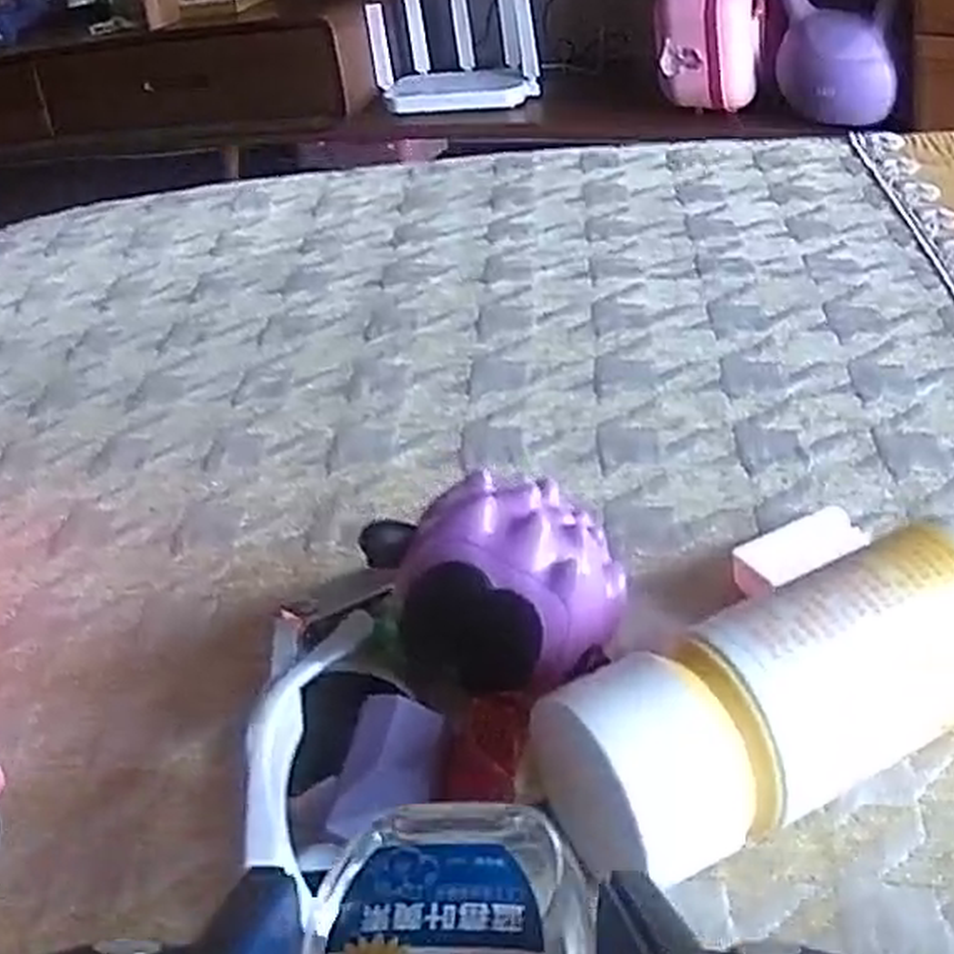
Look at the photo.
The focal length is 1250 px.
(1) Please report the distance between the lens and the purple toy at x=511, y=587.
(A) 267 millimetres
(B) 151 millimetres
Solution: (A)
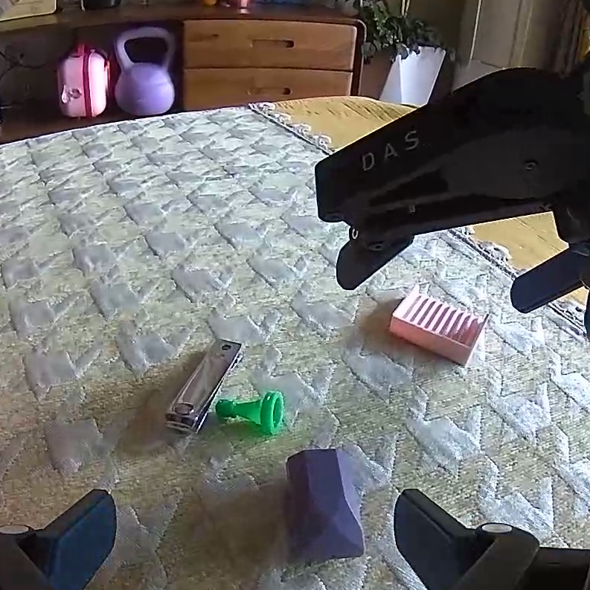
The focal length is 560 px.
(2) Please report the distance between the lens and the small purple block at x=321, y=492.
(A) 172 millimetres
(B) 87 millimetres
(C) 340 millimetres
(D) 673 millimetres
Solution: (A)
